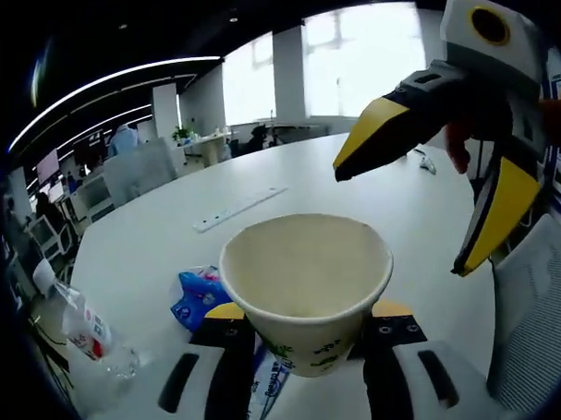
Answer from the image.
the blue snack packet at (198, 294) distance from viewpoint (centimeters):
22.1
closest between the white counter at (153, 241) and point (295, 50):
white counter at (153, 241)
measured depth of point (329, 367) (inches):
3.4
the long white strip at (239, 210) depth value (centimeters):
49.4
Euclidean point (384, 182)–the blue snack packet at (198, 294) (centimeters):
60.5
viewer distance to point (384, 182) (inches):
22.5
